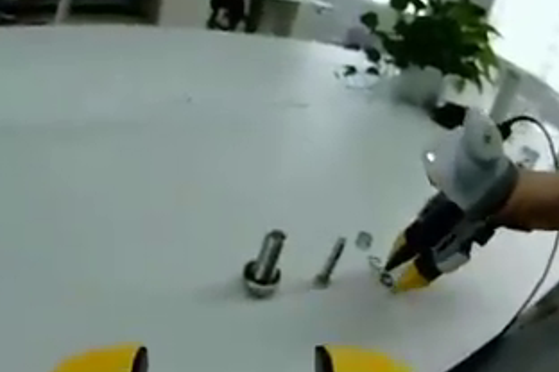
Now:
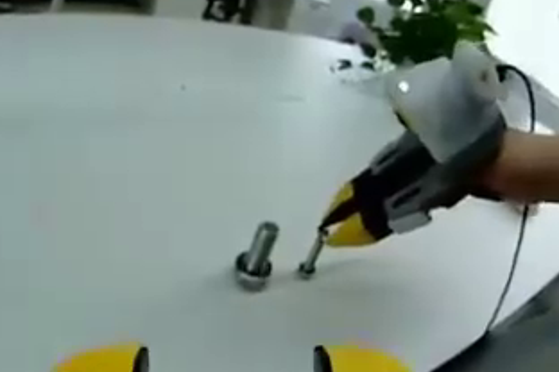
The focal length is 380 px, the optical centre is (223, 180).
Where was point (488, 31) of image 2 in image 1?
[491, 32]
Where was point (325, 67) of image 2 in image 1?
[330, 73]
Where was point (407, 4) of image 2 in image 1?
[410, 8]
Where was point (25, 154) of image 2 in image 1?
[33, 166]
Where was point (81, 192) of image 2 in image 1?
[89, 203]
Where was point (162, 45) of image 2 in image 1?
[167, 55]
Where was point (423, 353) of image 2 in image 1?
[431, 357]
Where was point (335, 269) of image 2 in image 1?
[348, 276]
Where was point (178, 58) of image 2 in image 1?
[183, 67]
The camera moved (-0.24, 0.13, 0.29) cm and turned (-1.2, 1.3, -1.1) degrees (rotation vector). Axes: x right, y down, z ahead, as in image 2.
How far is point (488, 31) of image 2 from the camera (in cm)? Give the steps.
Match in image 1: (491, 32)
Lens distortion: too large to triangulate
Depth by eye: about 81.2 cm
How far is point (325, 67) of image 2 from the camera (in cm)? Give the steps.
Match in image 1: (330, 73)
Lens distortion: too large to triangulate
Depth by eye: about 105.3 cm
